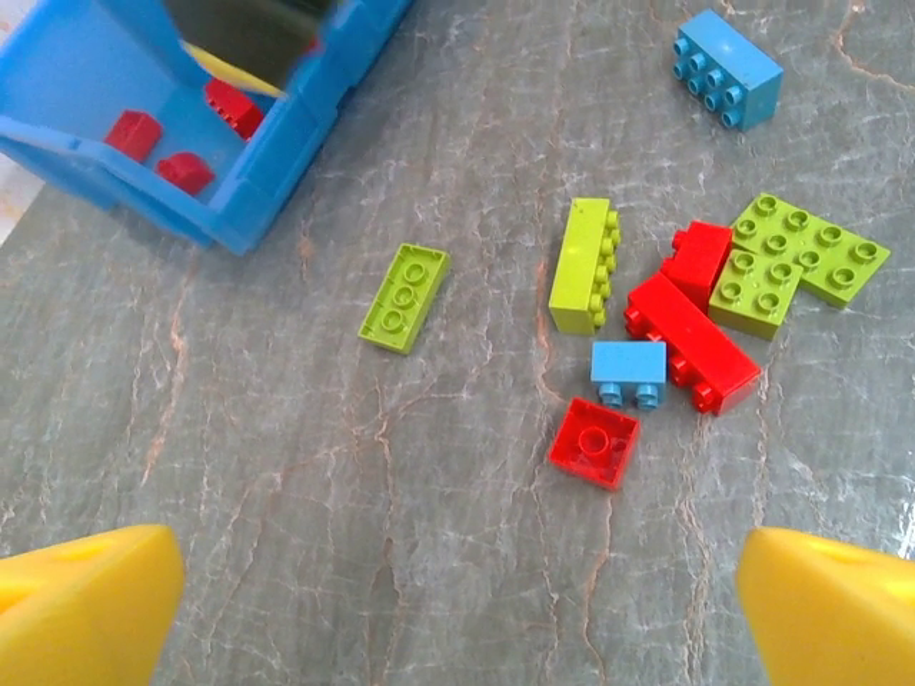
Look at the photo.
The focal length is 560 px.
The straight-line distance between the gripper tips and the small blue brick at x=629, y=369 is 0.176 m.
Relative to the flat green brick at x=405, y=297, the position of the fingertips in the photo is lower.
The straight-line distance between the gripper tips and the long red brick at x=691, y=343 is 0.187 m.
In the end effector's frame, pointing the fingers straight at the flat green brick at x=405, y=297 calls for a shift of 0.031 m to the left and 0.047 m down.
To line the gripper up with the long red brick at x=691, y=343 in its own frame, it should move 0.102 m to the right and 0.034 m down.
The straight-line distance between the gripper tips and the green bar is 0.207 m.
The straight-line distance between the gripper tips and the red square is 0.177 m.
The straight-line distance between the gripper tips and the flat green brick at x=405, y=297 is 0.246 m.
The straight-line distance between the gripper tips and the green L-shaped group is 0.245 m.
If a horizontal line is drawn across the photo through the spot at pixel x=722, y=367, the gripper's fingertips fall below it.
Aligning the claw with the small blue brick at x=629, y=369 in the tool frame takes 0.076 m to the right and 0.046 m down.
